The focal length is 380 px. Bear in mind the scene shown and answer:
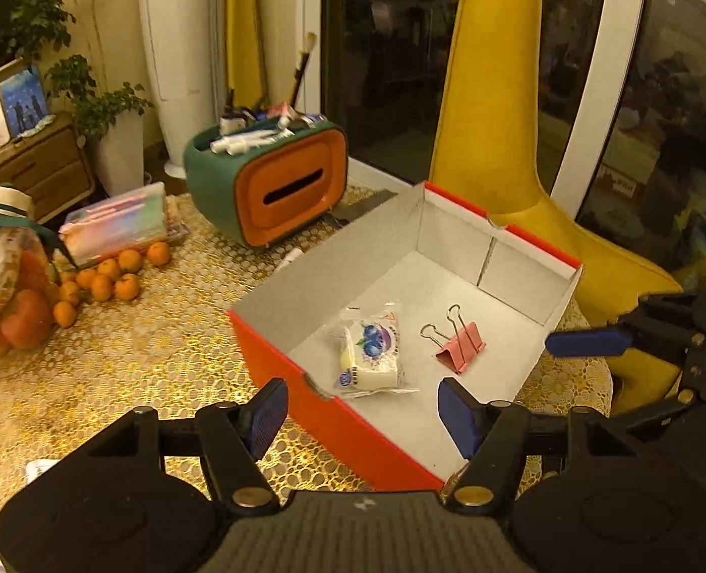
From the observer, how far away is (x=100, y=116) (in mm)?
1135

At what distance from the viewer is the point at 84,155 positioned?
1.17 m

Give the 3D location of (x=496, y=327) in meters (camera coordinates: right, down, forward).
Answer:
(0.167, 0.047, 0.415)

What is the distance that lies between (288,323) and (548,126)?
0.99m

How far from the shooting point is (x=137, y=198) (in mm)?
507

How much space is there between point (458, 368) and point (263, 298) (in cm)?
20.4

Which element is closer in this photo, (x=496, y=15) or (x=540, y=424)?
(x=540, y=424)

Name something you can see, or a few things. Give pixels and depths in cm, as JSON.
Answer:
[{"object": "red box", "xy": [347, 423], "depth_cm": 23.9}, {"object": "pink binder clip", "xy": [461, 345], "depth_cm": 37.1}, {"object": "snack packet", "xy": [370, 356], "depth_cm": 33.5}]

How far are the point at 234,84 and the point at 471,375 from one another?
140.3cm

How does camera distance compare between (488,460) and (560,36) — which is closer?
(488,460)

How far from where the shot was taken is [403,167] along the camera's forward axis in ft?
4.88

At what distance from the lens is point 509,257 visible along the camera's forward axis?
400 millimetres

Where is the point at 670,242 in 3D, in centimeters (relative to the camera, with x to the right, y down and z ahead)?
(109.0, -16.0, 95.4)

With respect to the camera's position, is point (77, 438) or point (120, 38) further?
point (120, 38)

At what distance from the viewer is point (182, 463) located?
297 mm

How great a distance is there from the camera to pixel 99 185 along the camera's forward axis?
4.418 ft

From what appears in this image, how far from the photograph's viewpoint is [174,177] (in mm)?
1563

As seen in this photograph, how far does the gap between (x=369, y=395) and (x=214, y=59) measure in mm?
1476
